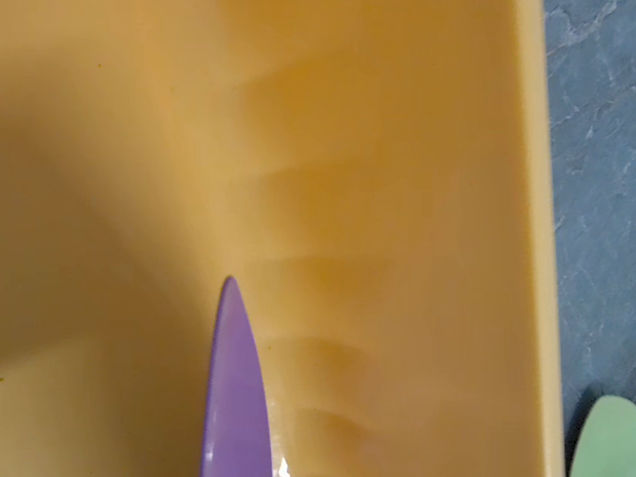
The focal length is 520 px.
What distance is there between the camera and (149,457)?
0.417ft

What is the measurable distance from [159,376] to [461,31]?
0.10 m

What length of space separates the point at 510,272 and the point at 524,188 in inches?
0.63

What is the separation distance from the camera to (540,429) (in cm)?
11.9

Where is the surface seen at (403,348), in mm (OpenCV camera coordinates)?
(20, 26, 137)

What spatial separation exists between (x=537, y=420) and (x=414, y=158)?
2.22 inches

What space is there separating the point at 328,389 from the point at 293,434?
0.056 ft

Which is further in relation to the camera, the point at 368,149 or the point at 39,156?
the point at 368,149

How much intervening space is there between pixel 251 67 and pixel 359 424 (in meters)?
0.10

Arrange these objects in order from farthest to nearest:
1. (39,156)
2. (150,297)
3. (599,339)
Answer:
(599,339) → (150,297) → (39,156)

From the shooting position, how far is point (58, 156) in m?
0.11

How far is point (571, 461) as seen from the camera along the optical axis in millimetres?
290

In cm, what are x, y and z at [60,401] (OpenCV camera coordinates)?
(-6.0, 3.6, 11.1)

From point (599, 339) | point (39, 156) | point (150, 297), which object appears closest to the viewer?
point (39, 156)

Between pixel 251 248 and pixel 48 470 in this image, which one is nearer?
pixel 48 470

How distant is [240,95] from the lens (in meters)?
0.14

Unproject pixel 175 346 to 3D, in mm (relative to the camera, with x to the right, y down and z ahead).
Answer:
(-37, 27, 130)

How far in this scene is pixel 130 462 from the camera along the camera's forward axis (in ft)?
0.41

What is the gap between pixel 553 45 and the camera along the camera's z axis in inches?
9.59

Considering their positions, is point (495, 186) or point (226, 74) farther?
point (226, 74)

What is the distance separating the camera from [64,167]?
108mm

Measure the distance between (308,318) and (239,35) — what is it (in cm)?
7.3

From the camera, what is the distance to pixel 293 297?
149 millimetres
